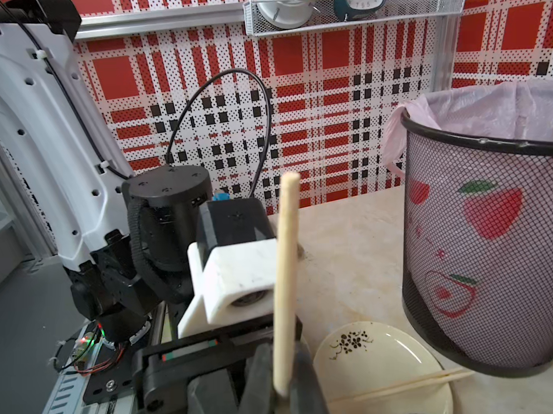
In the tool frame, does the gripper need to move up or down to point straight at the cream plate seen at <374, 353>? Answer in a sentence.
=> Move the gripper down.
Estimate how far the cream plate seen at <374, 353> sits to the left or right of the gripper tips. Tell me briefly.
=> 12.5 cm right or so.
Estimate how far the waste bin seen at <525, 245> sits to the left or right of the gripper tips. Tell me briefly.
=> 22.2 cm right or so.
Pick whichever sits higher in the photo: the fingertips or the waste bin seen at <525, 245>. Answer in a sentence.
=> In the photo, the waste bin seen at <525, 245> appears higher than the fingertips.
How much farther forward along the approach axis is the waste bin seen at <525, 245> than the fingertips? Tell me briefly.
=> About 15.3 cm.
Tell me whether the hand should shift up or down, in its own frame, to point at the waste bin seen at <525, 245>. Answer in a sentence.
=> It's down.
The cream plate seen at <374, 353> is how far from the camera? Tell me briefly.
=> 37.0 cm.
